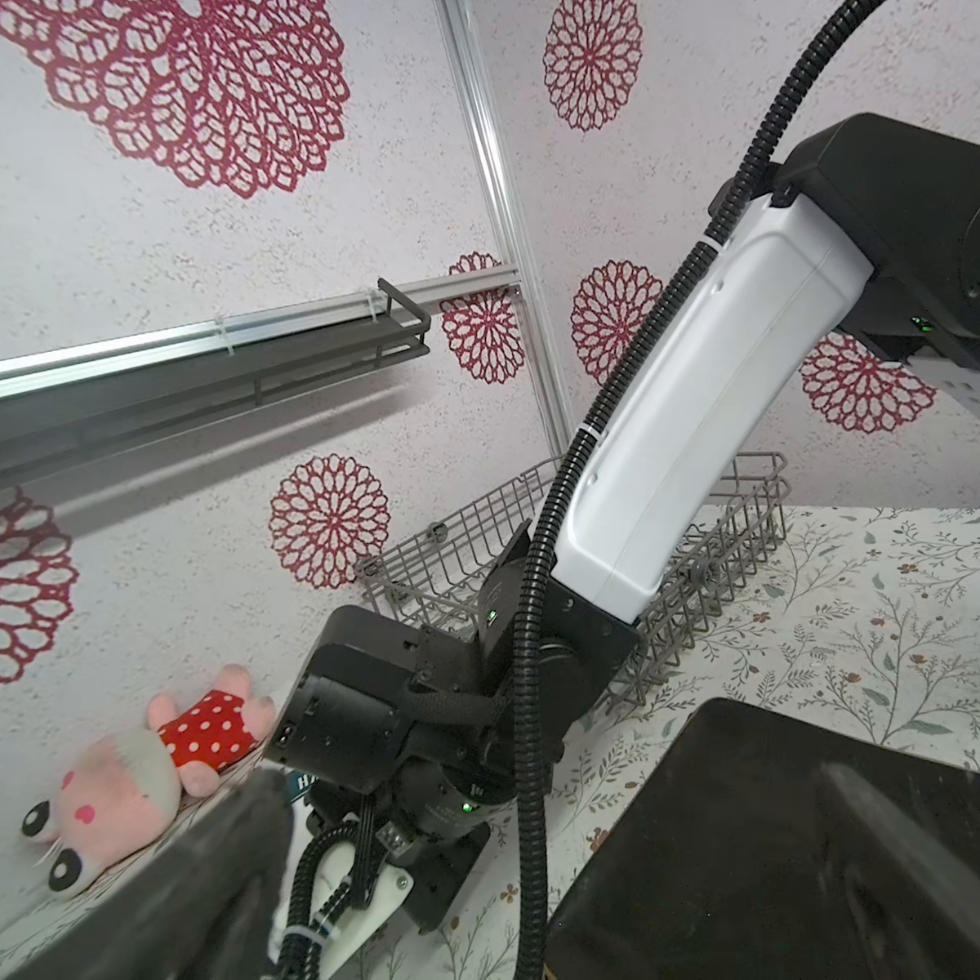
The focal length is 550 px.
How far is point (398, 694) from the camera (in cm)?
25.1
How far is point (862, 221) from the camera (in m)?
0.225
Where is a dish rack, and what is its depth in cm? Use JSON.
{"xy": [444, 576], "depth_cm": 85.7}
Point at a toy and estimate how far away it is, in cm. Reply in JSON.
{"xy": [107, 814], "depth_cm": 48.8}
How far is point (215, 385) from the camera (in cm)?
53.8
